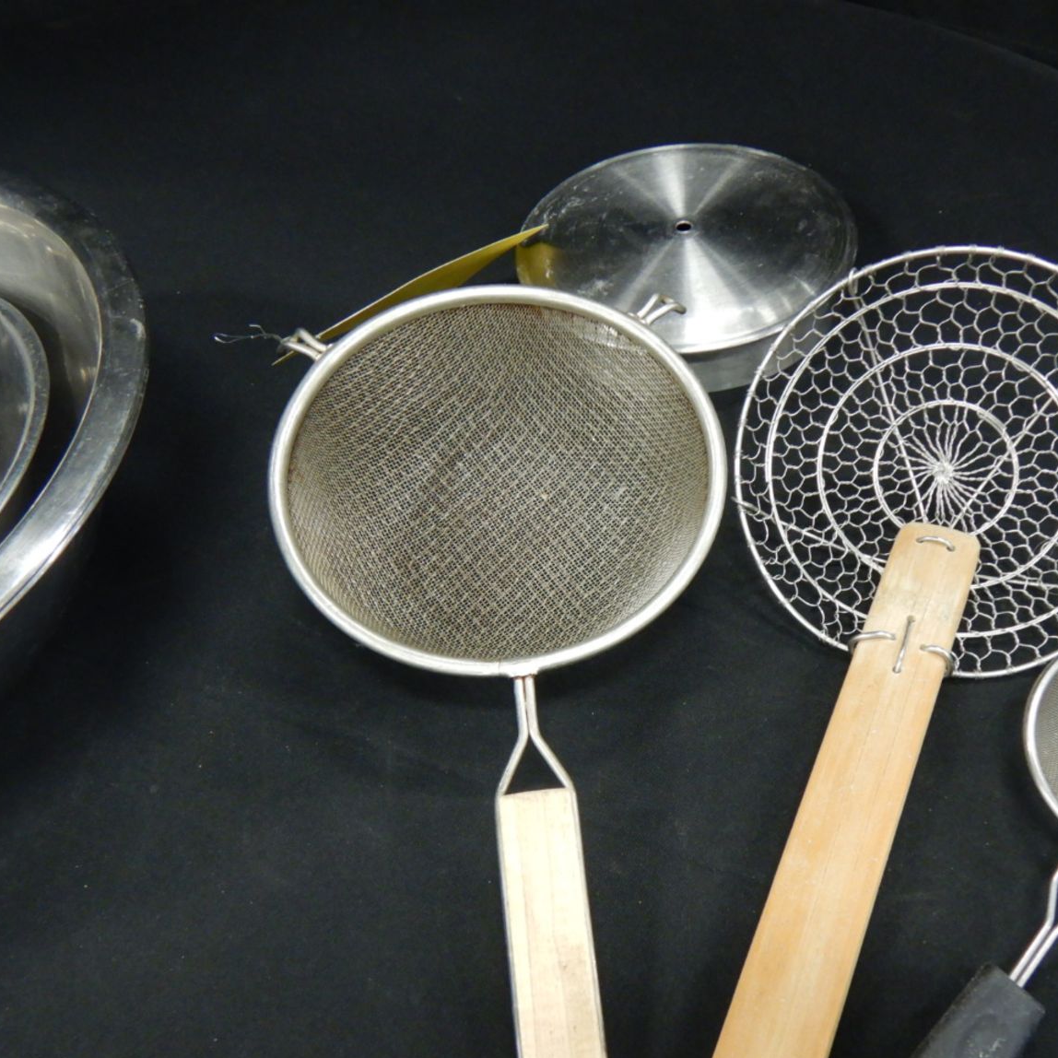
distance camera the metal pot lid
Give it in cm. No need to be exact.
78
Where along the depth axis is the spot at (534, 10), counting from the camera? Give it in cm. No need to be exact.
96
Which lies at a shorter distance from the camera: the spot at (876, 53) or the large mesh strainer near (504, 577)?
large mesh strainer near (504, 577)
The strainer metal rim near (464, 299) — depth? Give it in cm. No need to be exact.
69
Report the depth value at the spot at (749, 1053). Give it in cm. No need to be exact.
59
please estimate depth for the spot at (746, 442)
Give it in cm. No need to be exact.
76
how far is it the strainer metal rim near (464, 299) to the metal pot lid near (695, 240)
Give it in cm. No need to be exact.
14
